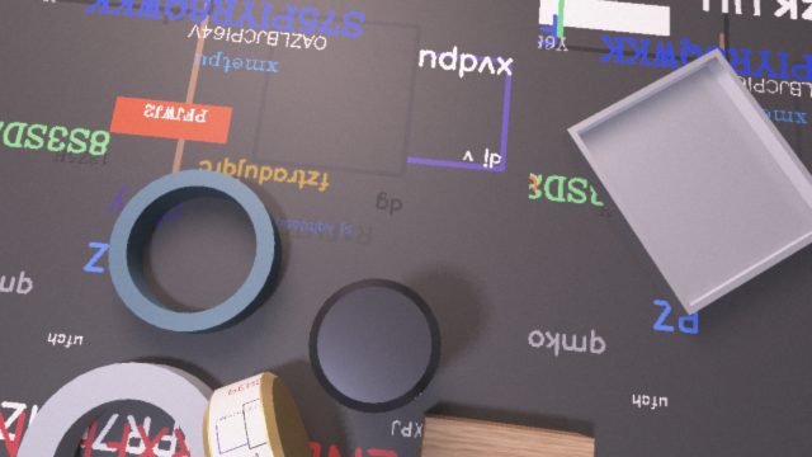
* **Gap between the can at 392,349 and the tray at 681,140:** 140 mm
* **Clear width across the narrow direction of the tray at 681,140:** 107 mm
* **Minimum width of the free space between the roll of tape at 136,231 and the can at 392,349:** 53 mm
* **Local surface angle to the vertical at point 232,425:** 59 deg
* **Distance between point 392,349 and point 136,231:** 208 mm
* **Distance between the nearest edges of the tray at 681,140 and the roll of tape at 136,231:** 191 mm
